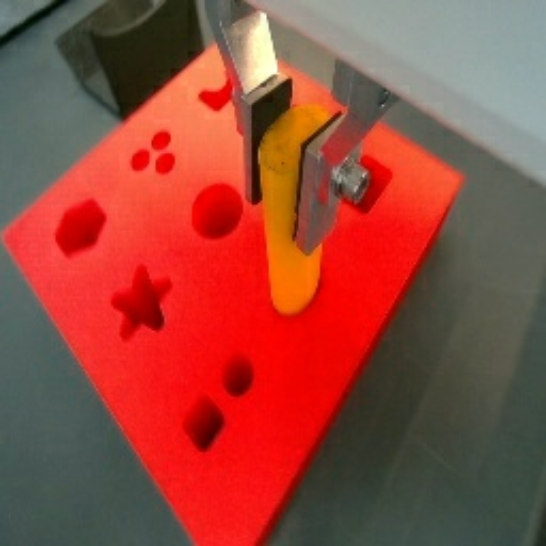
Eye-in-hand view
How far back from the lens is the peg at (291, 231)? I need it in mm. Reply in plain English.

The peg at (291, 231) lies at roughly 145mm from the camera.

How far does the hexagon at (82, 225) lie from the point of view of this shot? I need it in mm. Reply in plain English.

The distance between the lens and the hexagon at (82, 225) is 238mm.

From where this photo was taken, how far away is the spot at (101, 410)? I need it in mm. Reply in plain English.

Seen from the camera, the spot at (101, 410) lies at a depth of 223mm.

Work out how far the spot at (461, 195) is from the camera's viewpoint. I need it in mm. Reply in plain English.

The depth of the spot at (461, 195) is 274mm.

